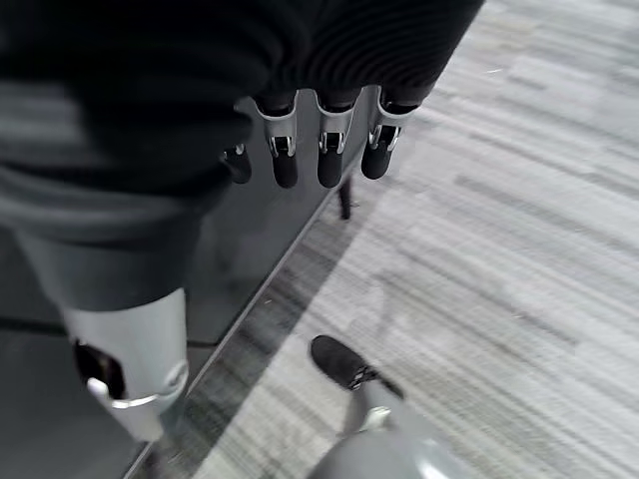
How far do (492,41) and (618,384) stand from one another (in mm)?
829

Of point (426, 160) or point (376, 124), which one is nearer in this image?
point (376, 124)

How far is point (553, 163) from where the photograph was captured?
0.672 metres

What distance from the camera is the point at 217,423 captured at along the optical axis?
60.0 centimetres

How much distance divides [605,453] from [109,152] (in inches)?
29.18

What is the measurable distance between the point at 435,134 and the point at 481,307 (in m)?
0.416

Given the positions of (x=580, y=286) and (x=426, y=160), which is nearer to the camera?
(x=580, y=286)

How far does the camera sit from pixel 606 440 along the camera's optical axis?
0.488 meters

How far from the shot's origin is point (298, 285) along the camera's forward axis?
66.8cm

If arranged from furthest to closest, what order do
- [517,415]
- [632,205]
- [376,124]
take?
[632,205] → [517,415] → [376,124]

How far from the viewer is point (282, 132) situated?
5.91 inches

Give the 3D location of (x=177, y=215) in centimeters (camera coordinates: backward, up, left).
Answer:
(-6.5, 0.8, 2.6)

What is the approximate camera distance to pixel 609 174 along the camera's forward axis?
0.644m

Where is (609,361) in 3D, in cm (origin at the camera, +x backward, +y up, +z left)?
(-52.5, -18.1, -51.5)

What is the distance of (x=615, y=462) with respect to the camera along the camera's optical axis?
475 millimetres

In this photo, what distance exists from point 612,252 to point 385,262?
0.414m

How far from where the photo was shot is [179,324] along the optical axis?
8.1cm

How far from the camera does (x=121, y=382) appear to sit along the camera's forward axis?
7.6 cm

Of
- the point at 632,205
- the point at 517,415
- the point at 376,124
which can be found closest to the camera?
the point at 376,124

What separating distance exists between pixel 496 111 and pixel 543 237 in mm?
328

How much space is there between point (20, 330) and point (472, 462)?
0.620 meters

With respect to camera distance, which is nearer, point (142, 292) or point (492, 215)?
point (142, 292)

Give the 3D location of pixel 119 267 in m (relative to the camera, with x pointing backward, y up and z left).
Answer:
(-0.063, -0.003, 0.037)
